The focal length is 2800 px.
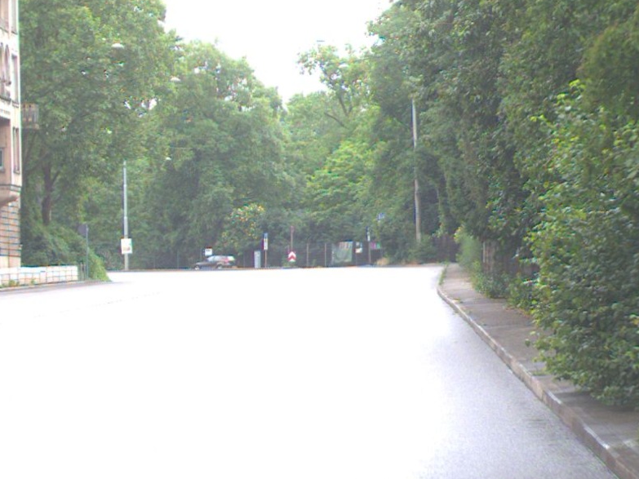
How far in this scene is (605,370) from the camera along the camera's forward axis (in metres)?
24.1

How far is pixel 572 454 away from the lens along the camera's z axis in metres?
20.8

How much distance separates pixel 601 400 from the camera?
2521cm

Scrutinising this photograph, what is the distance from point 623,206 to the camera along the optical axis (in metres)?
22.7

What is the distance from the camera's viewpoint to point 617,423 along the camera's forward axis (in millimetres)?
22118

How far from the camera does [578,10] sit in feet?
94.8
